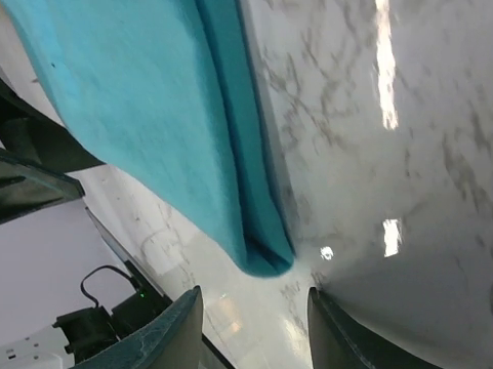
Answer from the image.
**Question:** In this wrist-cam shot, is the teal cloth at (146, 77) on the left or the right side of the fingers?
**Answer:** Pretty sure it's left.

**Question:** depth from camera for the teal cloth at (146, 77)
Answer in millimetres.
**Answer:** It's about 136 mm away.

